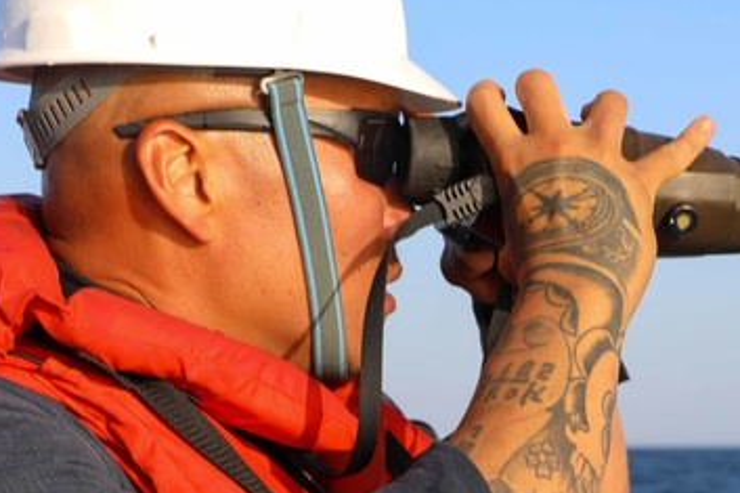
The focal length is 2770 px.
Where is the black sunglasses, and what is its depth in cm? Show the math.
Location: (323, 122)
Edges: (116, 124), (401, 143)
Span in the image = √((401 - 116)² + (143 - 124)²) = 286 px
True span ≈ 17.1 cm
Distance from the camera = focal length × true span / span in the image = 2770 × 17.1 / 286 = 165.6 cm
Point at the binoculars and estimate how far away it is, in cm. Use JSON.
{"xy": [680, 202], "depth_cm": 169.5}
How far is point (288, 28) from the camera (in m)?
1.63
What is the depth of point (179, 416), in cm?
157.7
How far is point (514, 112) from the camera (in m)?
1.66
